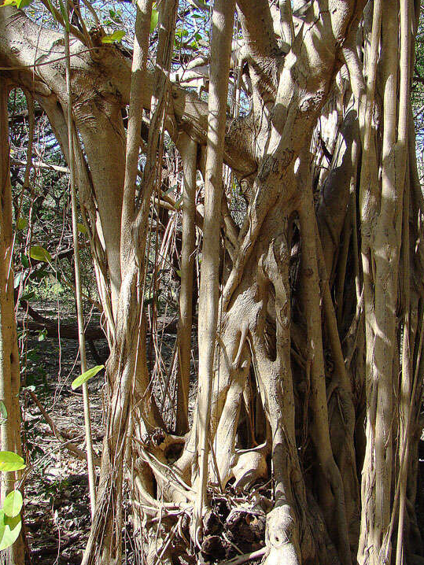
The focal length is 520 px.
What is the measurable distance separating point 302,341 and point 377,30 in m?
1.18

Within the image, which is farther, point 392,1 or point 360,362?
point 360,362

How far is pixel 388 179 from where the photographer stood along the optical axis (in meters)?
1.63

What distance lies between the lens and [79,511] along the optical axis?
2.58 meters

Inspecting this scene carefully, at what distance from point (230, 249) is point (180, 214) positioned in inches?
12.3

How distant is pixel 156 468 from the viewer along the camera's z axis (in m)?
1.90

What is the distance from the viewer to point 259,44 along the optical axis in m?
2.00

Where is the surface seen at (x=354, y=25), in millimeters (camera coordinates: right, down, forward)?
(461, -831, 1686)

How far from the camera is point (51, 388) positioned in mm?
4306

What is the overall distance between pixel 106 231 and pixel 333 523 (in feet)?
4.75

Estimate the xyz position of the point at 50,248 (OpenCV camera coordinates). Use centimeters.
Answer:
(-122, -26, 397)

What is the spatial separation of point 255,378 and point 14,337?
3.14ft

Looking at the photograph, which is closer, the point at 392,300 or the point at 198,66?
the point at 392,300

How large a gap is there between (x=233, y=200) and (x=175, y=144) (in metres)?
1.20

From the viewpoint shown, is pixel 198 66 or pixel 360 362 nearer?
pixel 360 362

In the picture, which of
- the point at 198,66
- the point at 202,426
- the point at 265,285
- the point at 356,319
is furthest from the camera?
the point at 198,66

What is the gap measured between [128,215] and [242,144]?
909 mm

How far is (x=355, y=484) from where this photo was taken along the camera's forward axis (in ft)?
7.34

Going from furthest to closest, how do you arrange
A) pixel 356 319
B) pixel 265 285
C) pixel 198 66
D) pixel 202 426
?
pixel 198 66
pixel 356 319
pixel 265 285
pixel 202 426

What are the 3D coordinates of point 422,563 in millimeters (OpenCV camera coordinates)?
(1026, 1368, 2507)

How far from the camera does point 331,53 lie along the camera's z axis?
1.68 m

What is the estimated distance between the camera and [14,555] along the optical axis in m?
1.80

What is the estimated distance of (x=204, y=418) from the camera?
4.90ft
